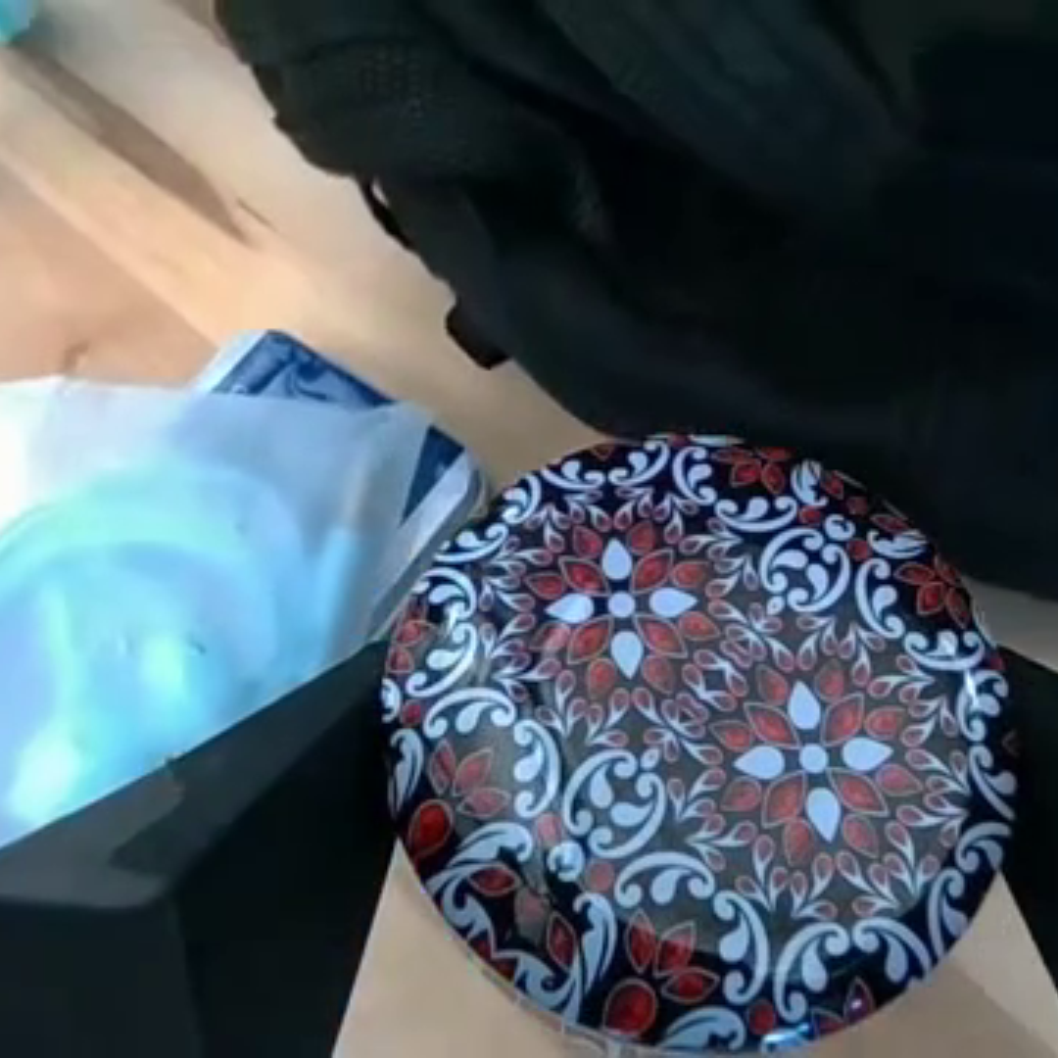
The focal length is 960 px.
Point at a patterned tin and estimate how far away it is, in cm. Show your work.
Position in the image: (695, 733)
Edges: (390, 764), (1006, 725)
Span in pixels = √((1006 - 390)² + (764 - 725)²) = 617 px
Physical span ≈ 5.6 cm
Distance from the camera = focal length · physical span / span in pixels = 960 · 5.6 / 617 = 8.7 cm
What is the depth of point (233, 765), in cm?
7.3
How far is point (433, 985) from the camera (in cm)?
13.6
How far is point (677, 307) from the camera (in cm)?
12.3
